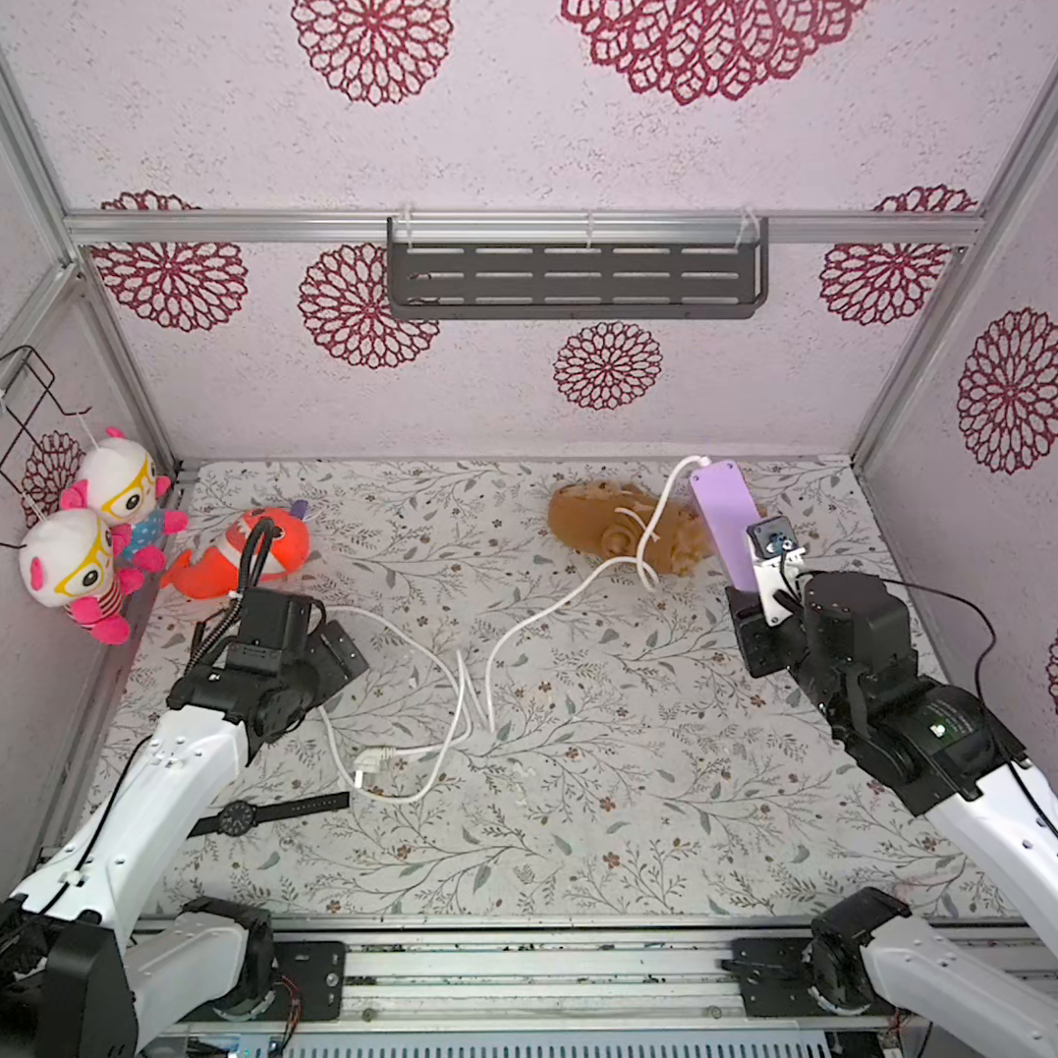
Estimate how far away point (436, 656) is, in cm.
100.2
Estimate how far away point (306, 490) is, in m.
1.206
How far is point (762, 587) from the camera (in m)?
0.646
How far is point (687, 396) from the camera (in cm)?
118.9
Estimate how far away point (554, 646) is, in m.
1.018
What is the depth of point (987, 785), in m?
0.473
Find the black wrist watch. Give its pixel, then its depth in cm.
(239, 816), 86.1 cm
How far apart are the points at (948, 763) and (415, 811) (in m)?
0.578
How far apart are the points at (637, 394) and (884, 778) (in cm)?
80.0
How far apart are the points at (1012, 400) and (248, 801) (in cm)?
108.5
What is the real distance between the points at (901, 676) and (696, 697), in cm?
44.7
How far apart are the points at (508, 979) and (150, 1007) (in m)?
0.394
